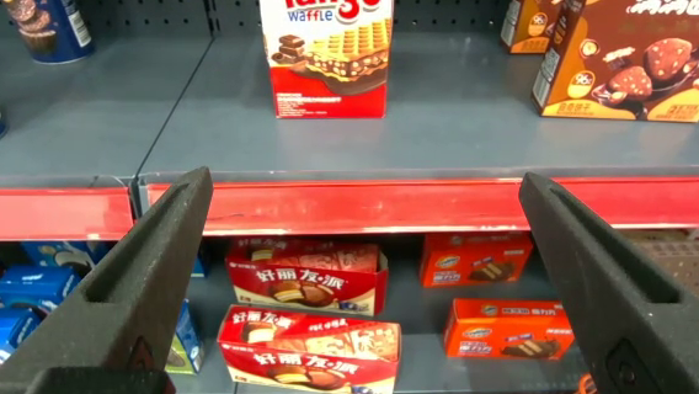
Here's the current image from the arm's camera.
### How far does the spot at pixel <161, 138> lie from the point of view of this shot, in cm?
37.2cm or so.

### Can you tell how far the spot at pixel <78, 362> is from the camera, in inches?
Maybe 2.5in.

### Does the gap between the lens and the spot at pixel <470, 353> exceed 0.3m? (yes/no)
yes

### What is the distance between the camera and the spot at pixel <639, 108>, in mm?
It's roughly 362mm from the lens.

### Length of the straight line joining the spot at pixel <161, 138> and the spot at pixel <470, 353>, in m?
~0.541m

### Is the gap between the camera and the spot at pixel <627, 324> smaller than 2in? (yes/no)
no

